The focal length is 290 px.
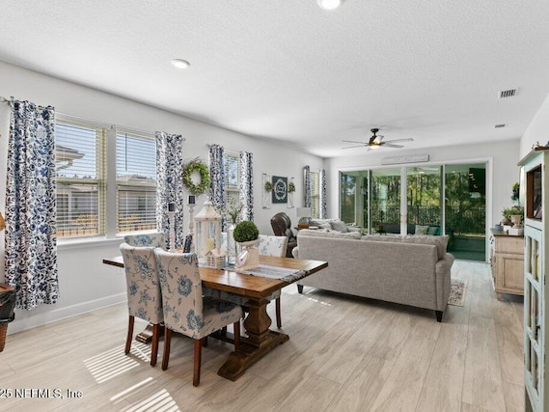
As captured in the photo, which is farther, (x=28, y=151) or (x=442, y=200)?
(x=442, y=200)

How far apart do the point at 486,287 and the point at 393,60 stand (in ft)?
12.9

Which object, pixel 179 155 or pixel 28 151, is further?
pixel 179 155

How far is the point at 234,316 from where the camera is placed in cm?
245

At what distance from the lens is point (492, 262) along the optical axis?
459 cm

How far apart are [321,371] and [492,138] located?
6.37m

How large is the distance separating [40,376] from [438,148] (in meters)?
8.11

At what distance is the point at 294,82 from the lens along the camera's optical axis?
3400 millimetres

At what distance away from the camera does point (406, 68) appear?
9.89ft

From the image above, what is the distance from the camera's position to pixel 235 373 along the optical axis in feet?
7.42

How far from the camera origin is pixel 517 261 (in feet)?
12.4

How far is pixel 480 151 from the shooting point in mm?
6628

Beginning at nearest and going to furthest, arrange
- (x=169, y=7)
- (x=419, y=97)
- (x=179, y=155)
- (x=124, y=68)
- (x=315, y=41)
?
1. (x=169, y=7)
2. (x=315, y=41)
3. (x=124, y=68)
4. (x=419, y=97)
5. (x=179, y=155)

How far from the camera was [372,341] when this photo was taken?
2820mm

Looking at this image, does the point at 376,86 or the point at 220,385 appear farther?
the point at 376,86

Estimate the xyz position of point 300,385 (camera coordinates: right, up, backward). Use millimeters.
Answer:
(196, -1326, -2163)

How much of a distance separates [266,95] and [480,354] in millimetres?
3585

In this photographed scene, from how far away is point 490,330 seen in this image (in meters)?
2.99

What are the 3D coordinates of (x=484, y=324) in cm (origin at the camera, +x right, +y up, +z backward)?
(231, -130, -314)

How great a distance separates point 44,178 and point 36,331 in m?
1.61

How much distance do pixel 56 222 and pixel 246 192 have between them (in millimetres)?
3156

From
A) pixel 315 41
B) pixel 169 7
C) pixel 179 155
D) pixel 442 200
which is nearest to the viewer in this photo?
pixel 169 7

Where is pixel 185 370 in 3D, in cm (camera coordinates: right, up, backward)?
(-71, -132, -238)
